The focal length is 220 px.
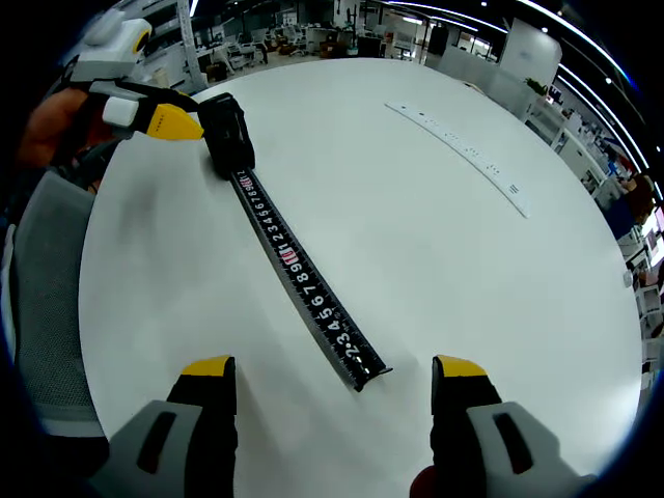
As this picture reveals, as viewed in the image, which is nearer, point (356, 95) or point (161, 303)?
point (161, 303)

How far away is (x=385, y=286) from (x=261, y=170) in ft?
0.577

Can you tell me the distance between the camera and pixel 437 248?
18.0cm

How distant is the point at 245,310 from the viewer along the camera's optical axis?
5.87 inches

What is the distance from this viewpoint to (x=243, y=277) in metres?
0.161

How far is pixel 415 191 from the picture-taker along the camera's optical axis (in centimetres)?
21.2

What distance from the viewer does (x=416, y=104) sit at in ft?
1.113

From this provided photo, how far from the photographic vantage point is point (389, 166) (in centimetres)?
22.9

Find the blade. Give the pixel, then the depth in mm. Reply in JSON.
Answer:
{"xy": [300, 280], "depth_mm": 150}

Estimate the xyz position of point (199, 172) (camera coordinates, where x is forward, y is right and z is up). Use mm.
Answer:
(221, -169, 103)

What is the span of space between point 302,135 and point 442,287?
0.797 ft

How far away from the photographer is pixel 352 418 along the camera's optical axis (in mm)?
117

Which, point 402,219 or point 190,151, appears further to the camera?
point 190,151

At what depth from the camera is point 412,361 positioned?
5.37 inches

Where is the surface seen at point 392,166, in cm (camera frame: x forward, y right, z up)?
(22.9, 6.4, 10.1)

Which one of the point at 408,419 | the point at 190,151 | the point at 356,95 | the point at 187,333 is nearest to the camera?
the point at 408,419

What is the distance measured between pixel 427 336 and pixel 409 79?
2.117 feet

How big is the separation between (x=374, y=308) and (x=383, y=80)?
0.548 m
